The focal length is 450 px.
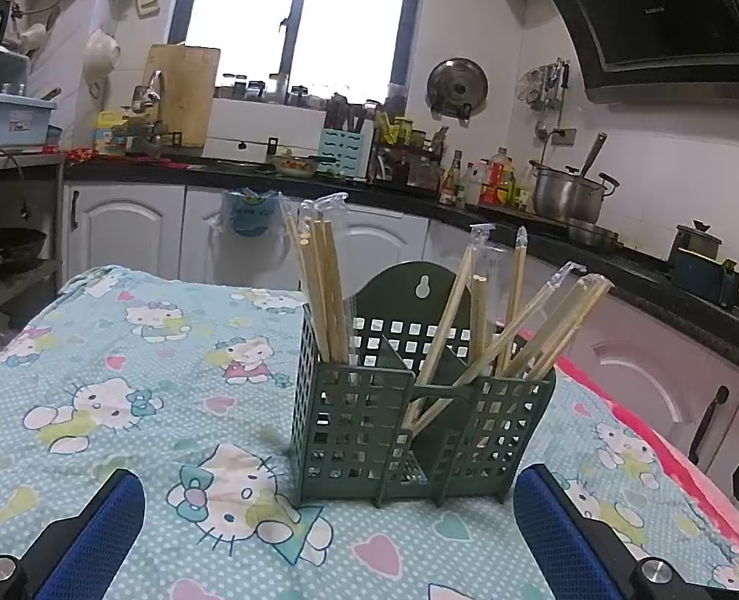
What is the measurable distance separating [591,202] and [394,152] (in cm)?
94.3

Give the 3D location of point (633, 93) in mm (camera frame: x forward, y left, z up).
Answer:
(1245, -906, 723)

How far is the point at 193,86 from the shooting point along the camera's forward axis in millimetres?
1675

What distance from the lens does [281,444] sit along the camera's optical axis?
345mm

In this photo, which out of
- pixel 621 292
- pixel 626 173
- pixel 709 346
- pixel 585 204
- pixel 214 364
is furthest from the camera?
pixel 626 173

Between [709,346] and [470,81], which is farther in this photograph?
[470,81]

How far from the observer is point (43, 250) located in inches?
47.76

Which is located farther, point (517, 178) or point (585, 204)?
point (517, 178)

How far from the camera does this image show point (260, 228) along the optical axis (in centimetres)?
134.3

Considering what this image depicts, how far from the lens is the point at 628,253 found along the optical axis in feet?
4.228

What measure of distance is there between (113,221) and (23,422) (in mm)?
1189

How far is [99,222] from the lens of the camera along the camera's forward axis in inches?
49.74

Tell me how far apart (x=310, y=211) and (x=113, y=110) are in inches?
74.49

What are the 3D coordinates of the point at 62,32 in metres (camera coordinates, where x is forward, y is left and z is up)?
(1.216, 1.111, 1.076)

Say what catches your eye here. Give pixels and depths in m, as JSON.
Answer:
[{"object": "cartoon-cat tablecloth", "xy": [147, 443], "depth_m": 0.300}]

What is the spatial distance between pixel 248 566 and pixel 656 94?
1622 millimetres

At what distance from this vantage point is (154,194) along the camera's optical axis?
50.98 inches

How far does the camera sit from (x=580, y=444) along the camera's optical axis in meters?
0.430
